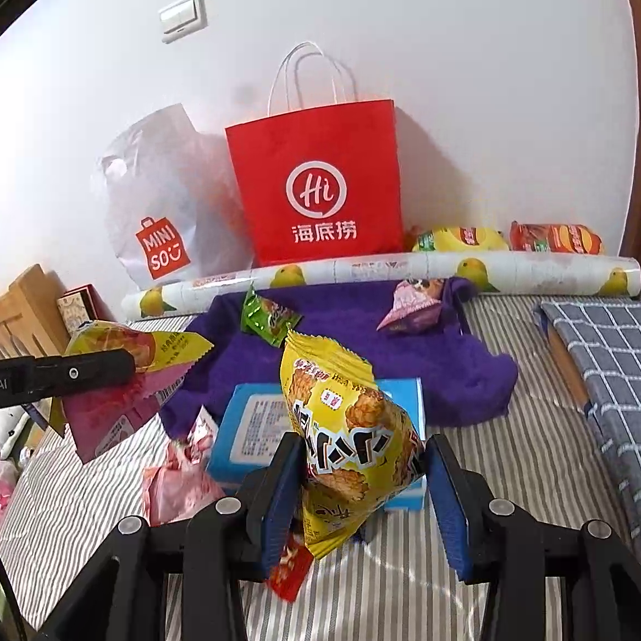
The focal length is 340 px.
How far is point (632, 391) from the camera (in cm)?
25.5
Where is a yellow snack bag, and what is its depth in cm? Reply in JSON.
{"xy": [363, 441], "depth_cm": 8.8}
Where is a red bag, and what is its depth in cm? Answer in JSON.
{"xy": [317, 173], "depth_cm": 40.1}
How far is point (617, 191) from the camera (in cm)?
45.3
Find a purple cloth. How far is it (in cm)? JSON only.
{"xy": [467, 384], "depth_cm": 28.5}
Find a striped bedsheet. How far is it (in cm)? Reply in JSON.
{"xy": [381, 617], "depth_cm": 17.4}
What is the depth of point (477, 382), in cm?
28.1
